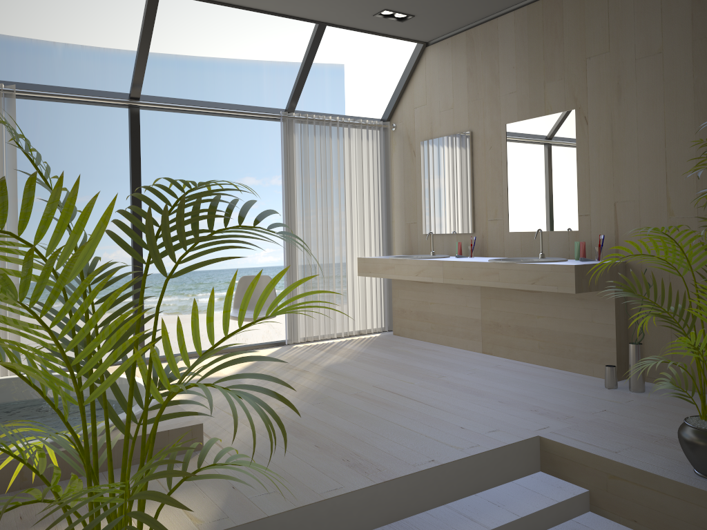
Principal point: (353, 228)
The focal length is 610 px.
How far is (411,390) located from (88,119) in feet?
41.9

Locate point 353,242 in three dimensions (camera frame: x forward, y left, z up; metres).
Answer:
(5.87, 0.00, -0.14)

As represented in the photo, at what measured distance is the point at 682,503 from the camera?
237 centimetres

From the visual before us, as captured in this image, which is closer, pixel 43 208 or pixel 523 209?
pixel 523 209

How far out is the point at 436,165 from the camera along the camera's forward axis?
18.3ft

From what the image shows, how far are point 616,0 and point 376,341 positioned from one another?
3364 millimetres

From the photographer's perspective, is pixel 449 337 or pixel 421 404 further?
pixel 449 337

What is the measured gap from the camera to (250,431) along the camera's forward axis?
3.12 meters

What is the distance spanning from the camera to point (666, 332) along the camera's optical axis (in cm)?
381

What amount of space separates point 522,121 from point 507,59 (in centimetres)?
53

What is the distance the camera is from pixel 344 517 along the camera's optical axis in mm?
2343

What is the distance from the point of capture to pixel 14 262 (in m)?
1.11

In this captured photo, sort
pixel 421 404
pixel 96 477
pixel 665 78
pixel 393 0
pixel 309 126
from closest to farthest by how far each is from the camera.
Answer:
pixel 96 477 < pixel 421 404 < pixel 665 78 < pixel 393 0 < pixel 309 126

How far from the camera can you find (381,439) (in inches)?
117

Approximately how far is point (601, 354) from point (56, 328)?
509 inches

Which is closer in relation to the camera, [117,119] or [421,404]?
[421,404]

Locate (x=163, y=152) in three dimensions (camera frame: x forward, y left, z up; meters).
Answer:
(14.95, 4.64, 1.85)

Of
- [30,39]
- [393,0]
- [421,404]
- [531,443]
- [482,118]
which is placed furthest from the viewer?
[30,39]

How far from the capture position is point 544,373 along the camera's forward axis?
4.24m

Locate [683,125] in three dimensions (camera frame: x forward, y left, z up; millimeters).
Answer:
(3699, -1999, 620)

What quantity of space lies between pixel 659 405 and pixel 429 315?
7.67 feet

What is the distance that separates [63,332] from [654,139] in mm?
3758

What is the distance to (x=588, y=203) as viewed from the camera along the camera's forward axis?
426cm
